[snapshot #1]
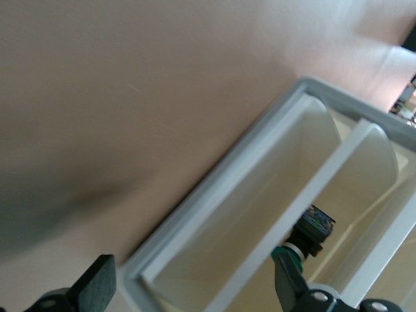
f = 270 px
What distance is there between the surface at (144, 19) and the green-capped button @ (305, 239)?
approx. 27.3 centimeters
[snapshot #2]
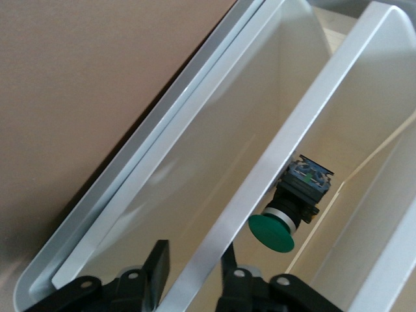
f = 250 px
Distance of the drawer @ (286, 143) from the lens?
approx. 13.5 centimeters
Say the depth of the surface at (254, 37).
approx. 16.8 centimeters
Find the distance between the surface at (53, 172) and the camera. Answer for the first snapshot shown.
approx. 14.6 centimeters
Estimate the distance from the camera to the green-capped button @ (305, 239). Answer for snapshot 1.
approx. 30.2 centimeters
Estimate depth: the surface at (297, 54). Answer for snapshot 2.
approx. 21.1 centimeters
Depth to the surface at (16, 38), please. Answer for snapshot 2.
approx. 9.0 centimeters
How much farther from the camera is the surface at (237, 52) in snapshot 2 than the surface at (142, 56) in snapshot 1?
2.5 centimeters
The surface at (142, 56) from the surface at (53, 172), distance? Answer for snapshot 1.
approx. 7.8 centimeters
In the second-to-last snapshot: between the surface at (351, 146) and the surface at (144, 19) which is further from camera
the surface at (351, 146)
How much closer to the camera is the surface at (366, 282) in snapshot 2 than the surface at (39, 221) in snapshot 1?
3.8 centimeters
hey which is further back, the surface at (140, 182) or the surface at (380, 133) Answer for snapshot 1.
the surface at (380, 133)
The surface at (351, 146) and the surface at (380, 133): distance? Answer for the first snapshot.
approx. 3.0 centimeters
